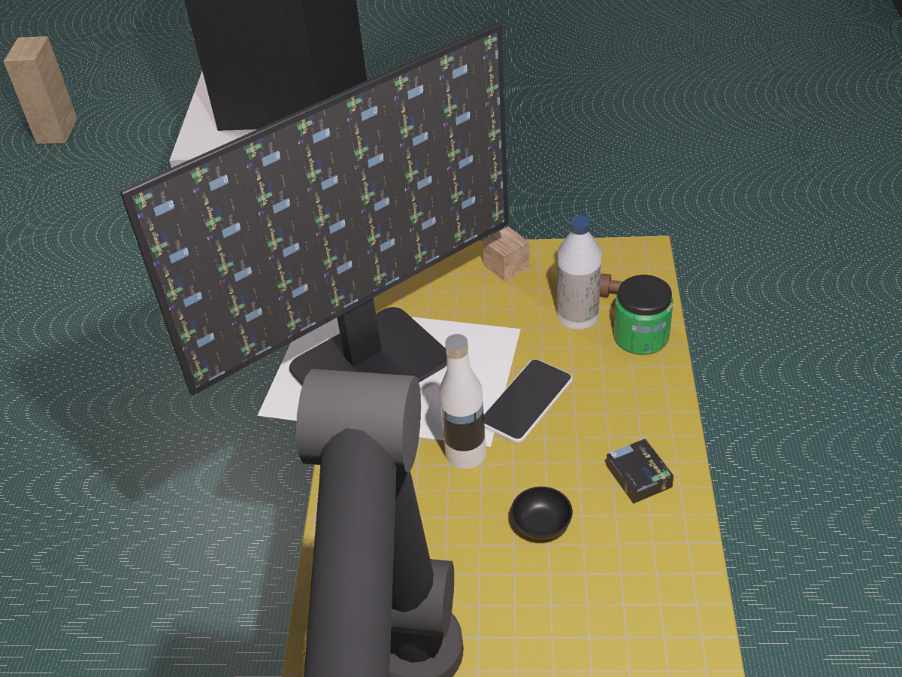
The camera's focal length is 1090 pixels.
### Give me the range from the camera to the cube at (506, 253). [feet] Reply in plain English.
Roughly 6.0 ft from the viewpoint.

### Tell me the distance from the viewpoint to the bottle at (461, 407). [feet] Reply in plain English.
Approximately 4.9 ft.

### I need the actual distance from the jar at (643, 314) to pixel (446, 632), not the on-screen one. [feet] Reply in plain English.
Roughly 2.0 ft.

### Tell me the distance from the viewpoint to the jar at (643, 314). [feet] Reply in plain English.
Roughly 5.4 ft.

